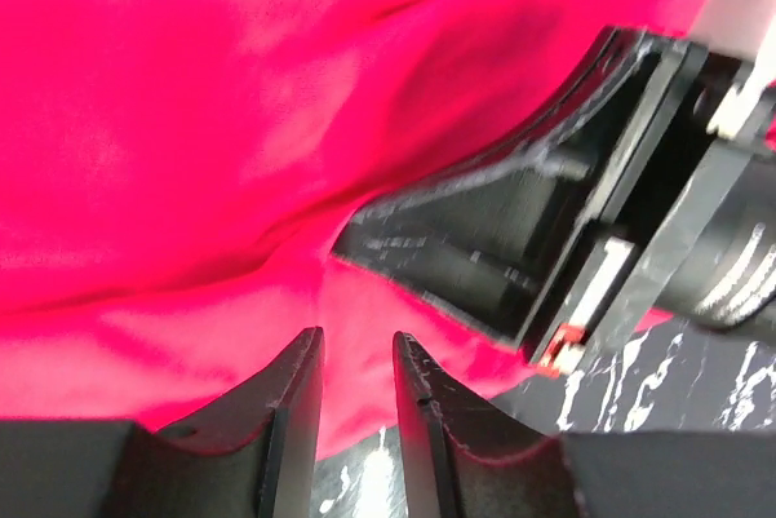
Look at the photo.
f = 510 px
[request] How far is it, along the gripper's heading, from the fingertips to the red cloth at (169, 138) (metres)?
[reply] 0.059 metres
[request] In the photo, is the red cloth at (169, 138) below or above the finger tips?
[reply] above
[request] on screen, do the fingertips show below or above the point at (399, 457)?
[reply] above
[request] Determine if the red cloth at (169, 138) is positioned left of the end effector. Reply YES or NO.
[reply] YES
